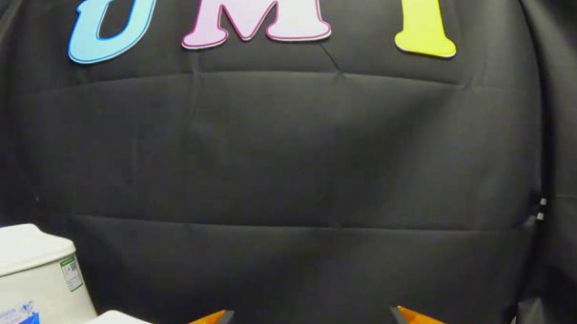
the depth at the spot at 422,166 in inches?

25.6 inches

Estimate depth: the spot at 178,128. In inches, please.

26.9 inches

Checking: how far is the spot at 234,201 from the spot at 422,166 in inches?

16.7 inches

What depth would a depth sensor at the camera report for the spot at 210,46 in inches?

27.2 inches

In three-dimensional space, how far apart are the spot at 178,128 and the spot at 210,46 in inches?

9.3 inches

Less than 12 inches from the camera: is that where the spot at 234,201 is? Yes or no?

no

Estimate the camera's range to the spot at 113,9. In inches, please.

28.1 inches

